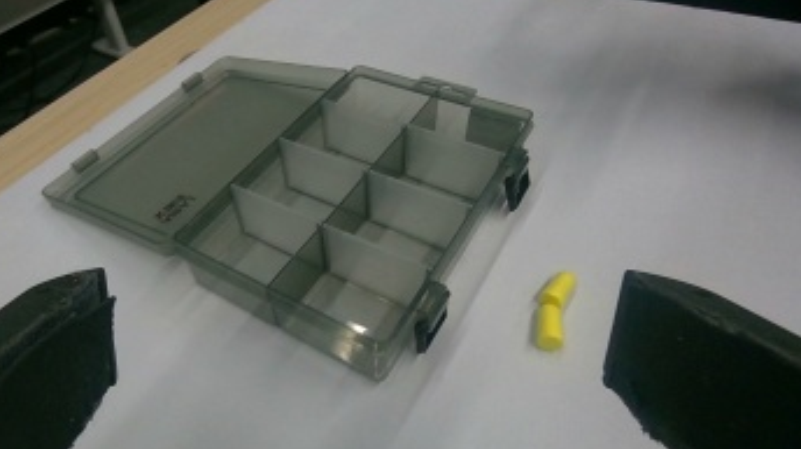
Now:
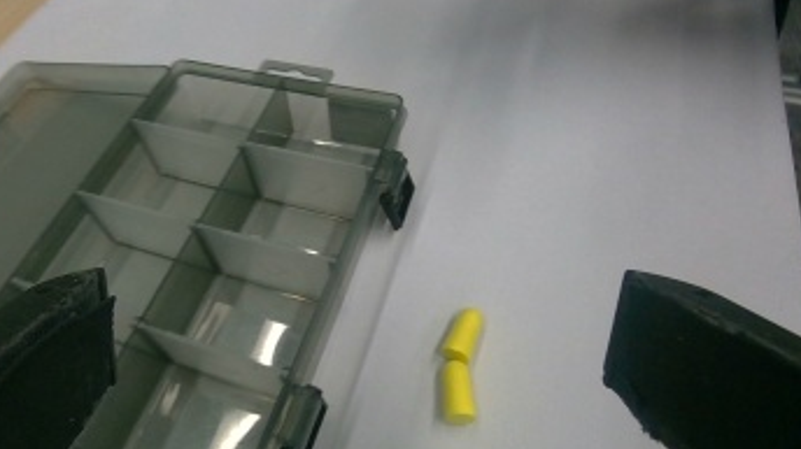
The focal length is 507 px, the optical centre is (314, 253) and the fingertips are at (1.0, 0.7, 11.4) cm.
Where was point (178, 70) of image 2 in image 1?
[355, 74]
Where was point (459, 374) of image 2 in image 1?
[552, 313]
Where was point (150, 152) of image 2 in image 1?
[325, 127]
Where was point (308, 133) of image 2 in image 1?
[448, 134]
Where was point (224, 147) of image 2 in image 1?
[391, 126]
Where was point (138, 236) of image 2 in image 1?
[310, 181]
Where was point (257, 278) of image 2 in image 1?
[398, 225]
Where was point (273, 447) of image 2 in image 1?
[414, 317]
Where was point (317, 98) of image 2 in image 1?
[462, 107]
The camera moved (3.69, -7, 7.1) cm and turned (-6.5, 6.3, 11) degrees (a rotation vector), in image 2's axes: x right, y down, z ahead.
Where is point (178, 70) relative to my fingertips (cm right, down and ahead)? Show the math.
Match in image 1: (355, 74)
Lens distortion: small
Without the rotation = (355, 74) rotated by (6.5, -6.3, -11) degrees = (258, 7)
Disparity in x = 258 − 178 = 80 px
Pixels from centre = 258 − 314 = -56 px
Depth = (focal length × move right − pixels from centre × move ahead) ÷ disparity = (507 × 3.69 − (-56) × 7.1) ÷ 80 = (1870.83 − (-397.6)) ÷ 80 = 2268.43 ÷ 80 = 28.4 cm
Right of the camera = (x − centre x) × depth ÷ focal length = (178 − 314) × 28.4 ÷ 507 = -7.6 cm
Down from the camera = (y − centre y) × depth ÷ focal length = (70 − 253) × 28.4 ÷ 507 = -10.3 cm
Offset = (right, down, depth) − fingertips = (-7.6, -10.3, 28.4) − (1.0, 0.7, 11.4) = (-8.6, -11.0, 17.0) cm
Would the fingertips close on that exact spot? no
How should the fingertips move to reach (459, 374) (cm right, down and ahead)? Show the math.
Match in image 1: (552, 313)
Lens distortion: small
Without the rotation = (552, 313) rotated by (6.5, -6.3, -11) degrees = (488, 215)
Disparity in y = 215 − 374 = -159 px
Pixels from centre = 215 − 253 = -38 px
Depth = (focal length × move down − pixels from centre × move ahead) ÷ disparity = (507 × (-7) − (-38) × 7.1) ÷ (-159) = (-3549 − (-269.8)) ÷ (-159) = -3279.2 ÷ (-159) = 20.6 cm
Right of the camera = (x − centre x) × depth ÷ focal length = (459 − 314) × 20.6 ÷ 507 = 5.9 cm
Down from the camera = (y − centre y) × depth ÷ focal length = (374 − 253) × 20.6 ÷ 507 = 4.9 cm
Offset = (right, down, depth) − fingertips = (5.9, 4.9, 20.6) − (1.0, 0.7, 11.4) = (4.9, 4.2, 9.2) cm
Would the fingertips close on that exact spot? no
